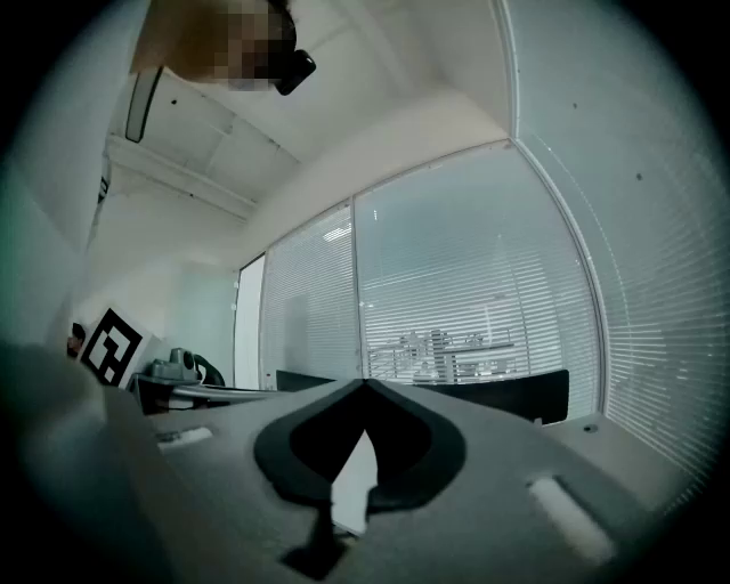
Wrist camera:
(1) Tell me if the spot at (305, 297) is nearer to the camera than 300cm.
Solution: yep
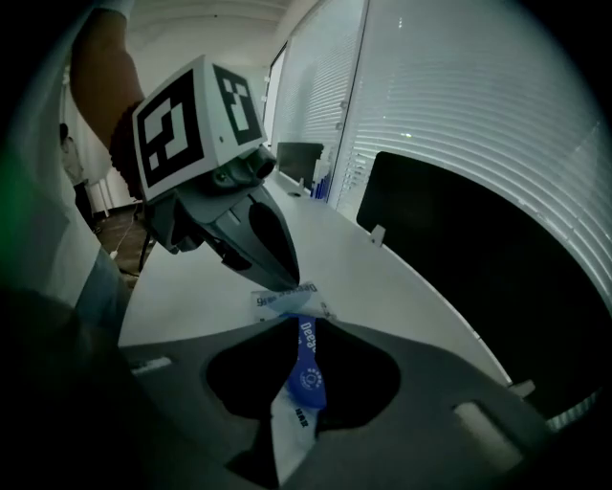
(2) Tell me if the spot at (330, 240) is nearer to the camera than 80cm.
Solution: yep
